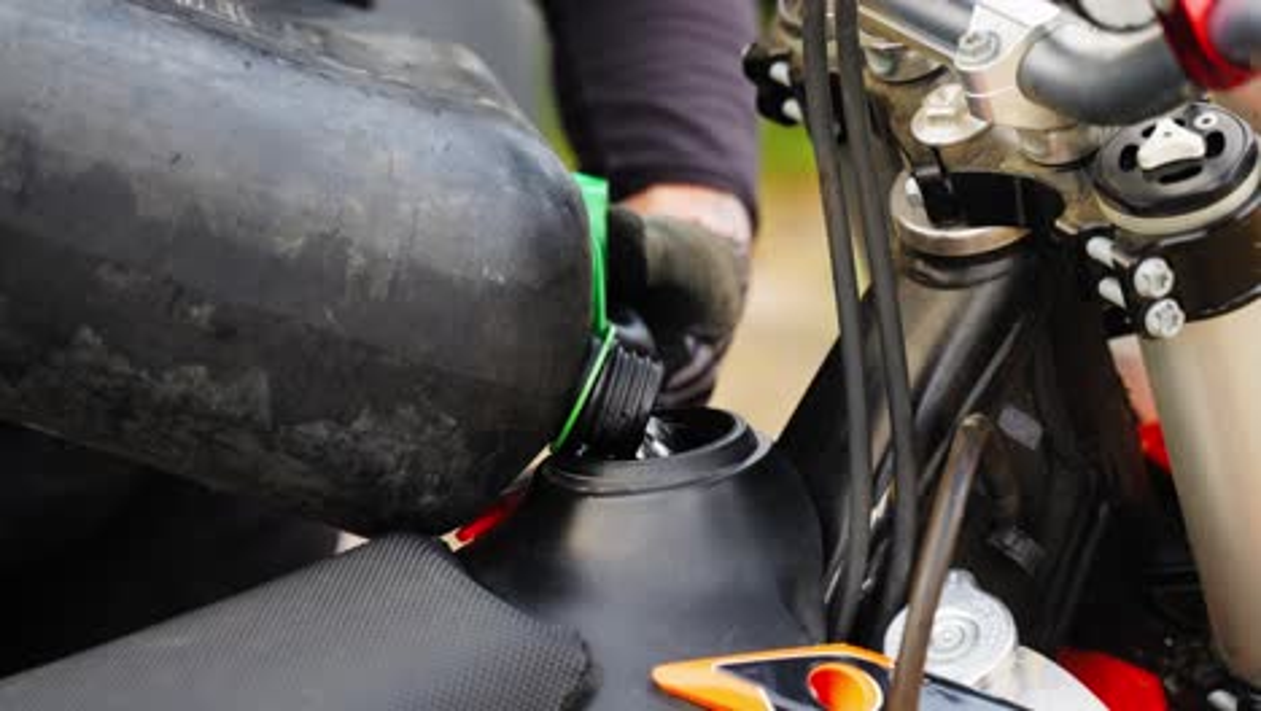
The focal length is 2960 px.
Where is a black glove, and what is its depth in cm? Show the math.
Location: (677, 297)
Edge pixels: (653, 216), (704, 402)
Span in the image = sqrt((704 - 653)^2 + (402 - 216)^2) = 193 px
Actual span ≈ 8.0 cm
Distance from the camera = focal length * actual span / span in the image = 2960 * 8.0 / 193 = 122.7 cm
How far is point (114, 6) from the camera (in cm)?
97.6
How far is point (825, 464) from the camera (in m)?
1.007
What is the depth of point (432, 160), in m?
0.976
